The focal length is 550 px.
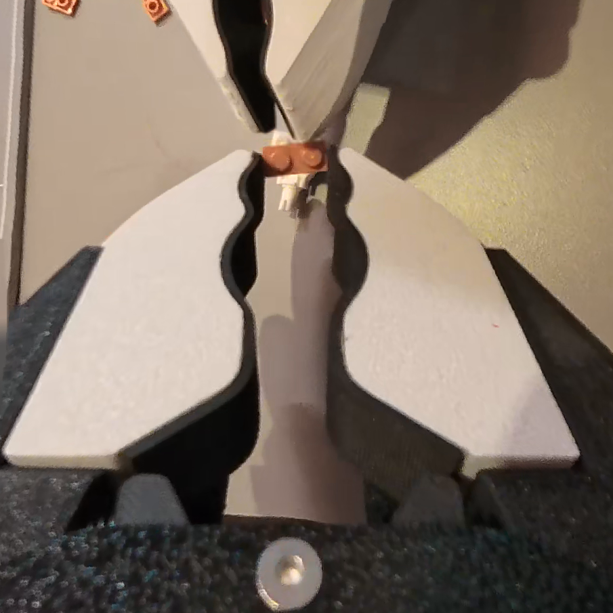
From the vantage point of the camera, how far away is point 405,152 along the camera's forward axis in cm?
15.6

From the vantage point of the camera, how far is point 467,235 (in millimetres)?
97

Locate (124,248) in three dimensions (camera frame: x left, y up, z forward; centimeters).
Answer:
(3.1, 1.1, 9.3)

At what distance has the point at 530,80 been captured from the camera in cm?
14.3

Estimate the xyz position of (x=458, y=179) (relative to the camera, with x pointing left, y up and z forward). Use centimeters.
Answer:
(-4.3, 3.7, 15.1)

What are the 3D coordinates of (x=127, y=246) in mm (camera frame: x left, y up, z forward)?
(31, 11, 93)

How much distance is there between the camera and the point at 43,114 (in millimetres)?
209

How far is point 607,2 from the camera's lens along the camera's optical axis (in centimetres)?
13.5

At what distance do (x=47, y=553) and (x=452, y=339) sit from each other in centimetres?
5.4

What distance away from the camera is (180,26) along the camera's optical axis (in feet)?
0.606

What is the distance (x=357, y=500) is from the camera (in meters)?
0.164

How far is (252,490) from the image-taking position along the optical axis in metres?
0.176

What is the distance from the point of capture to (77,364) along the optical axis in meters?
0.075
